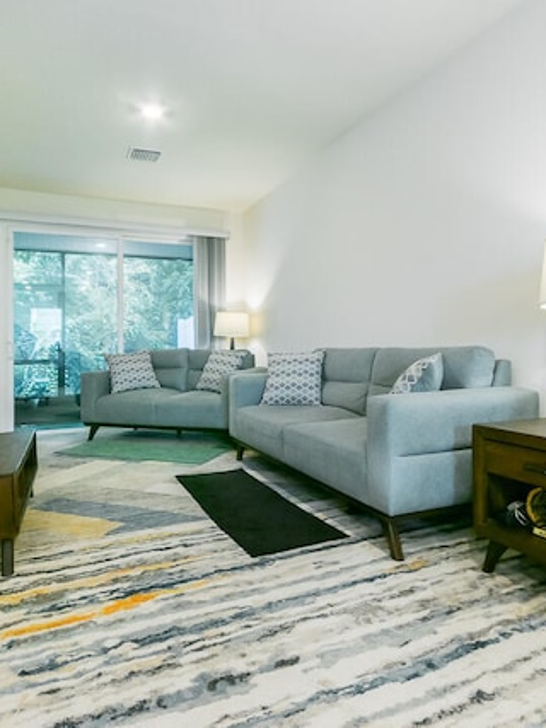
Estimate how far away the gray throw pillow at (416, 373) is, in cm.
227.5
